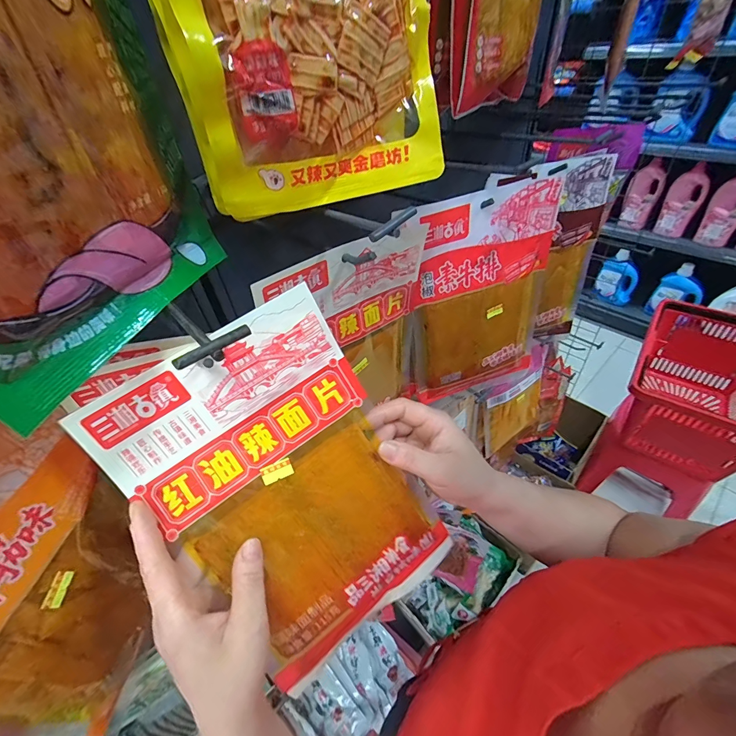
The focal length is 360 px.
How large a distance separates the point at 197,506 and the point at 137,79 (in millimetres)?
265

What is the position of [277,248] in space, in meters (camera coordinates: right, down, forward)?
(-0.125, -0.166, 0.500)

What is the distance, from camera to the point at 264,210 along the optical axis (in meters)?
0.264

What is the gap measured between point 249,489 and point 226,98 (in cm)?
24.9

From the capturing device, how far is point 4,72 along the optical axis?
5.61 inches

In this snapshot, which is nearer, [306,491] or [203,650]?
[203,650]

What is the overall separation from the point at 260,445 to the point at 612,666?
9.95 inches

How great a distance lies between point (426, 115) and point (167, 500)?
337 millimetres

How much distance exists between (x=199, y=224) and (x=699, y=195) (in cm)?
211.2

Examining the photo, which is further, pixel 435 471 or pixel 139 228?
pixel 435 471

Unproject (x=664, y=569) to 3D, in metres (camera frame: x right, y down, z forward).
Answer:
(0.200, 0.135, 0.242)

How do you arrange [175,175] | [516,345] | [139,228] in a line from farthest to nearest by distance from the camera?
[516,345]
[175,175]
[139,228]

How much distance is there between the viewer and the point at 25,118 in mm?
151

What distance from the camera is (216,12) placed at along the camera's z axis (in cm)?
18.7

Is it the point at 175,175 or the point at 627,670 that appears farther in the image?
the point at 175,175

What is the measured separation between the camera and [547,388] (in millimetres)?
985

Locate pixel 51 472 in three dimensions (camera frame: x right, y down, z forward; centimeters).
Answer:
(-22.0, 7.3, 25.1)

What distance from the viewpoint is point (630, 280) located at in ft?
5.997

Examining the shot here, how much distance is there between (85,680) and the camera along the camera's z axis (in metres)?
0.270

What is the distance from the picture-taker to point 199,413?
0.826 feet

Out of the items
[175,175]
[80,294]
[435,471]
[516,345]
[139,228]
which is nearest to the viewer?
[80,294]

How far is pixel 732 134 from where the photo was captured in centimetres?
145.5

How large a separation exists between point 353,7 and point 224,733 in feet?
1.448
